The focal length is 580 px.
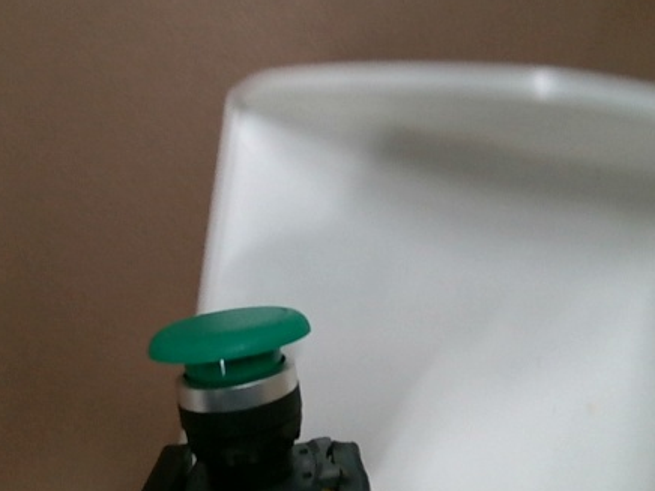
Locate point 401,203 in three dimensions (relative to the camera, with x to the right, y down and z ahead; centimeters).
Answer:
(3.3, -1.9, 26.1)

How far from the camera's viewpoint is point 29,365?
25.3cm

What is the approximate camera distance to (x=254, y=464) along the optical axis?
130 mm

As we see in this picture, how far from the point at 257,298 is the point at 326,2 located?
13.8cm

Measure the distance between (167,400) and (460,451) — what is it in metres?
0.134

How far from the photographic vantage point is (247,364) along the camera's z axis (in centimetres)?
13.2

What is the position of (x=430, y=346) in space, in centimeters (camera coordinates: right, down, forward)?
(4.5, 4.5, 25.9)

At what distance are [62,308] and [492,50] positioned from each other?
23.2 cm

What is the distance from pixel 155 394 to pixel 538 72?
22.2 centimetres

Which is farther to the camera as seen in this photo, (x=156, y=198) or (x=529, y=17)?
(x=529, y=17)

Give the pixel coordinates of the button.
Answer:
[230, 338]

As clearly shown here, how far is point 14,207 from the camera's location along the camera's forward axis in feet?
0.822

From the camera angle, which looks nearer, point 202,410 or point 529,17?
point 202,410

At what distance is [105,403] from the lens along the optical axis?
0.258 m

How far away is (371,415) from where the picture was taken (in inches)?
9.92

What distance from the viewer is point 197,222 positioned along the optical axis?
10.34 inches

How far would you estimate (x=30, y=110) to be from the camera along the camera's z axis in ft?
0.822
